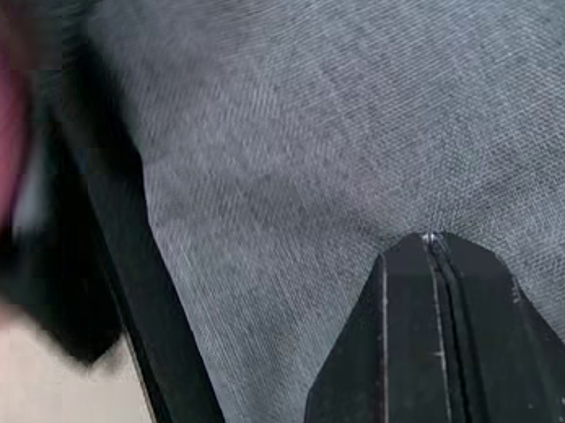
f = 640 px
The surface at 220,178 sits 11 centimetres from the camera.
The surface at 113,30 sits 11 centimetres from the camera.
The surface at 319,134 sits 10 centimetres from the camera.
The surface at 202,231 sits 11 centimetres from the camera.
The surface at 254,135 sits 10 centimetres from the camera.
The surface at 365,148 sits 10 centimetres from the camera.
